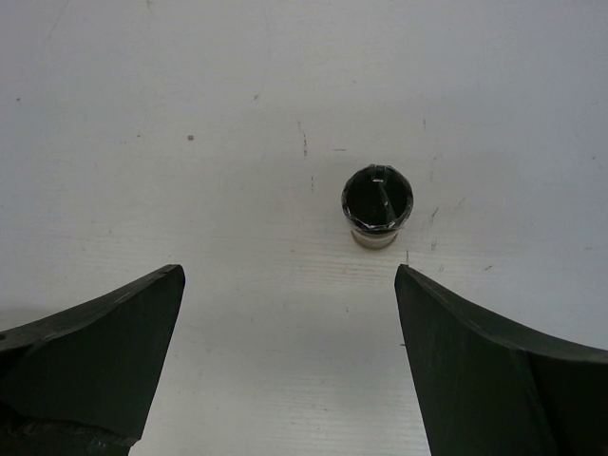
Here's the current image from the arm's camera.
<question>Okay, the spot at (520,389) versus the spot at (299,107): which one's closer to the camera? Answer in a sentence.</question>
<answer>The spot at (520,389) is closest.</answer>
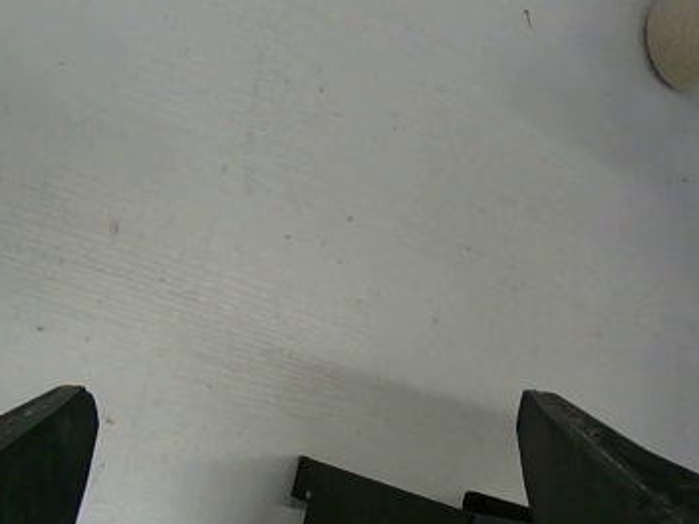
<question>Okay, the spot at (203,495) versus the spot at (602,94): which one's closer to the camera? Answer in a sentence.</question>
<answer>The spot at (203,495) is closest.</answer>
